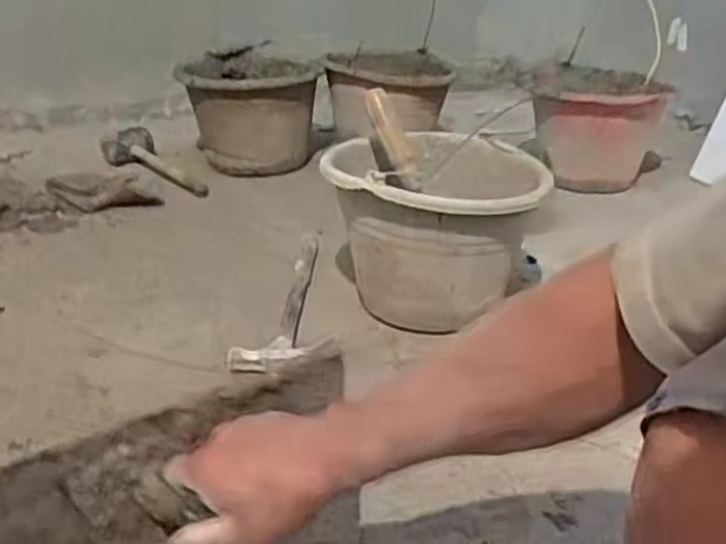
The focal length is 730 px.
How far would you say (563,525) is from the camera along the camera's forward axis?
25.16 inches

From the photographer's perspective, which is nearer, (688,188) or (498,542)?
(498,542)

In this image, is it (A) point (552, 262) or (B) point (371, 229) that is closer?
(B) point (371, 229)

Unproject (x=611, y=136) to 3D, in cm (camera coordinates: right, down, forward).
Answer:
(46.5, -25.4, 134.7)

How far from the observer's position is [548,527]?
63.8 centimetres

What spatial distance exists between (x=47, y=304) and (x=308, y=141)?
0.709 meters

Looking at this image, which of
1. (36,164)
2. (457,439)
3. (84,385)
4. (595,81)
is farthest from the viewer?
(36,164)

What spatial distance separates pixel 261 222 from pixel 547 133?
540mm

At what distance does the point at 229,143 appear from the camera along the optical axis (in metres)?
1.577

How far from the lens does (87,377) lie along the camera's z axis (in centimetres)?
87.2

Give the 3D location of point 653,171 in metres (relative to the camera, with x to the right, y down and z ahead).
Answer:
(0.614, -0.213, 1.508)

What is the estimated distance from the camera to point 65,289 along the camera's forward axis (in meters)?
1.058

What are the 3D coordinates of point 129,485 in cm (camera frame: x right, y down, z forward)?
(-15.2, 14.0, 48.7)

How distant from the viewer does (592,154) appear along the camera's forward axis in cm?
136.6

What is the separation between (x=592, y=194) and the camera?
143.3 cm

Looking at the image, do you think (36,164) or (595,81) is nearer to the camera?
(595,81)

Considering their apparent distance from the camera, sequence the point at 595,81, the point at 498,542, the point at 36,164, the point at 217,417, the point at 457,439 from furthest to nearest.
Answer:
the point at 36,164 → the point at 595,81 → the point at 498,542 → the point at 217,417 → the point at 457,439

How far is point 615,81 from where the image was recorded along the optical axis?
1.423 metres

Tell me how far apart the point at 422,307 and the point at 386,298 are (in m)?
0.047

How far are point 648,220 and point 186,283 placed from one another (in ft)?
3.152

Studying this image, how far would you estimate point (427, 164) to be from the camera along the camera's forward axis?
1.047 meters

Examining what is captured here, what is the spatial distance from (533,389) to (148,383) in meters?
0.597

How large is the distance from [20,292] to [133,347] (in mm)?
242
